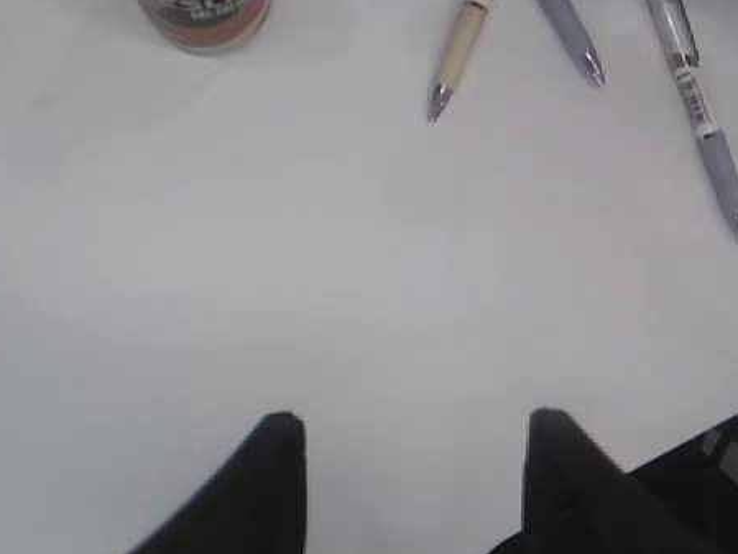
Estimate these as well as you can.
> What's the depth to the spot at pixel (382, 321)? Use centimeters. A rough figure will do. Digits only.
37
> What distance is the spot at pixel (416, 378) from the camera at? Use centimeters. A rough figure will do. Digits only.
37
> For this image, determine the depth of the spot at pixel (380, 51). Use centimeters. A rough figure will do. Digits only.
37
> Taking 16 centimetres as the threshold, is the spot at pixel (319, 291) beyond it from the camera? Return a boolean.
true
